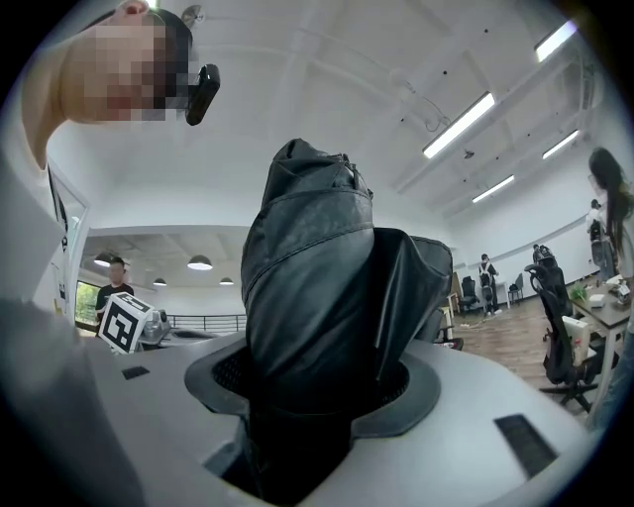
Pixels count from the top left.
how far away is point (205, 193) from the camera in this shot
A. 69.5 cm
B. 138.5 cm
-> B
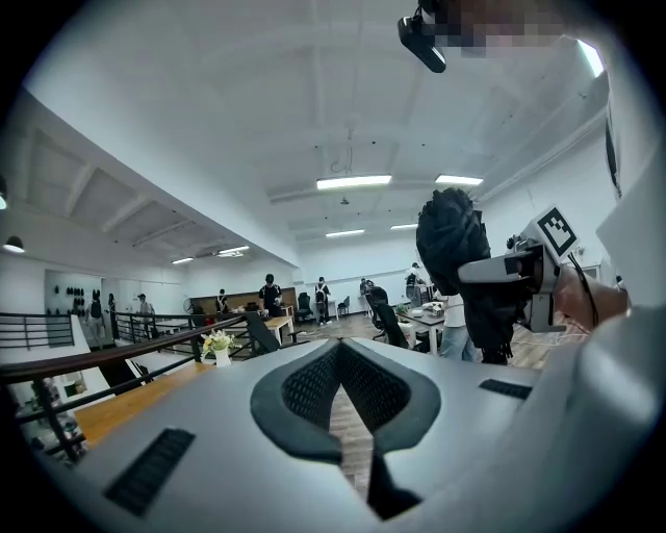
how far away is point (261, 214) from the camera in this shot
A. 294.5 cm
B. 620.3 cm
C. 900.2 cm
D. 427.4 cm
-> A
